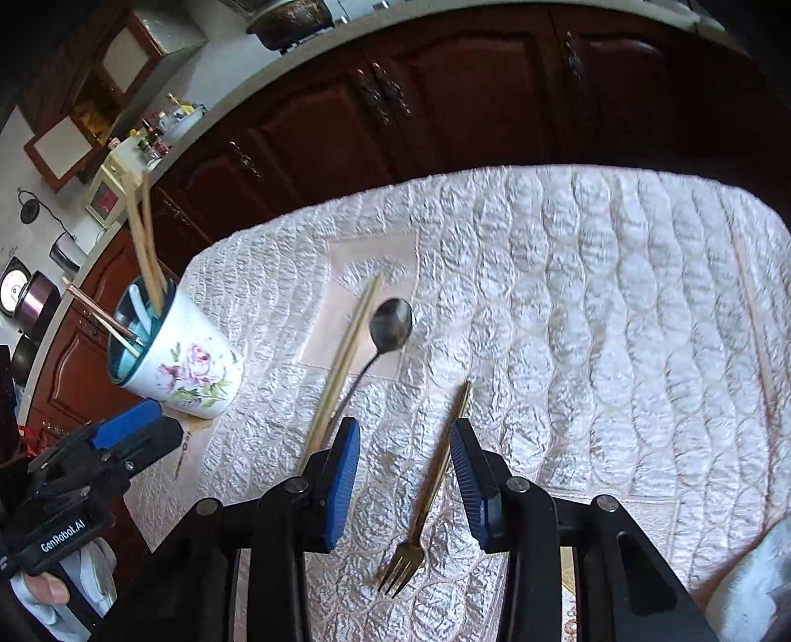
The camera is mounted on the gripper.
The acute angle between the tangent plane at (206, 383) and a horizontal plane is 82°.
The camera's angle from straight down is 42°.
